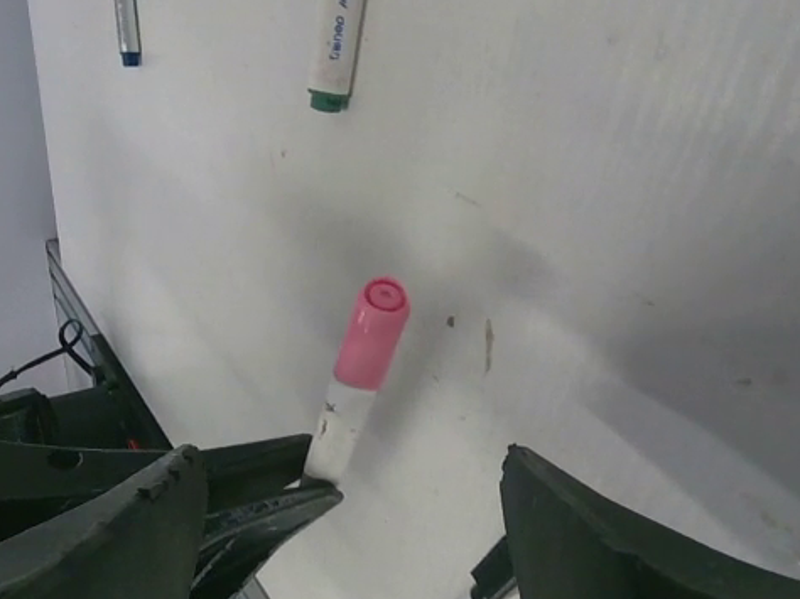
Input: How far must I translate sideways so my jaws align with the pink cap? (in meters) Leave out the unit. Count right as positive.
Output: 0.006
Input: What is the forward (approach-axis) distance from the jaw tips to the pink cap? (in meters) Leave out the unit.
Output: 0.022
